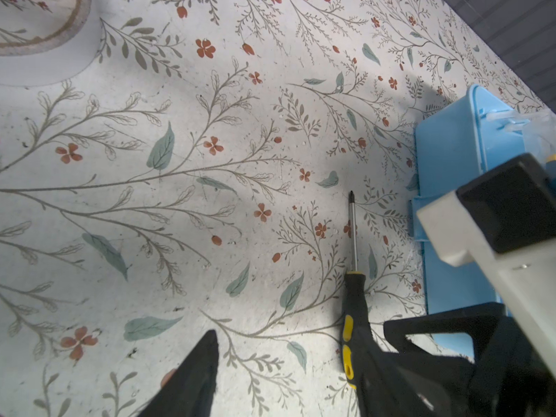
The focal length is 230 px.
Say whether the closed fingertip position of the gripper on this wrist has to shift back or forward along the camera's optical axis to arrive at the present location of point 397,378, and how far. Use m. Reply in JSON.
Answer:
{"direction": "back", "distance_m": 0.027}

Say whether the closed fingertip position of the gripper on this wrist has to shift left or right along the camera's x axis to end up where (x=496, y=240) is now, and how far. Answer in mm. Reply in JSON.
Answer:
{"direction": "right", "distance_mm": 87}

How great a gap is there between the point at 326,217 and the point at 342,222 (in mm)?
19

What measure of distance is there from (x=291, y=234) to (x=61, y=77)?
182mm

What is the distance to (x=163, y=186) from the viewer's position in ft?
0.544

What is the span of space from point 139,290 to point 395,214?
0.250 m

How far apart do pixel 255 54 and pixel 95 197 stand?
0.171m

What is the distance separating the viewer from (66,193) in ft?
0.469

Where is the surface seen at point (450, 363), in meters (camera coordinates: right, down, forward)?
(0.081, 0.068, 0.107)

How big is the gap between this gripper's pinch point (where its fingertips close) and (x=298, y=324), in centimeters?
10.3

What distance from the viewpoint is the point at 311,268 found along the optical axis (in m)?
0.203

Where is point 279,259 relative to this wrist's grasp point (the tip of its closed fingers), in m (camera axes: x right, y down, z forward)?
(-0.001, -0.012, 0.098)

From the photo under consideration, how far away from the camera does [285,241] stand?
197 mm

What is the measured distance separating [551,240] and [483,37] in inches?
25.19

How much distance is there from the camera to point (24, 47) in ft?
0.414

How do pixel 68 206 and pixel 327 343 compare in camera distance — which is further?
pixel 327 343

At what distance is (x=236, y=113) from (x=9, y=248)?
160 millimetres

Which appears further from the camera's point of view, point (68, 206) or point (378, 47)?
point (378, 47)

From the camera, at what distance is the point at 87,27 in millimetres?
144

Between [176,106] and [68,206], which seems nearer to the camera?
[68,206]

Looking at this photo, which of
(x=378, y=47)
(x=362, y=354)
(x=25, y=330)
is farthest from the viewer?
(x=378, y=47)

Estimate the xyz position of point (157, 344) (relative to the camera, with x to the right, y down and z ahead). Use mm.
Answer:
(-75, 79, 149)

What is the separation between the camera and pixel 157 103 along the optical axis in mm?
173

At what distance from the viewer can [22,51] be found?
0.126 meters

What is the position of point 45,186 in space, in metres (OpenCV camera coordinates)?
(-0.134, -0.012, 0.140)

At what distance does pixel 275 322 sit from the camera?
0.597 feet

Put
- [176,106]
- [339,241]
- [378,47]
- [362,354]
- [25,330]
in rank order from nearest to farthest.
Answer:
[362,354], [25,330], [176,106], [339,241], [378,47]
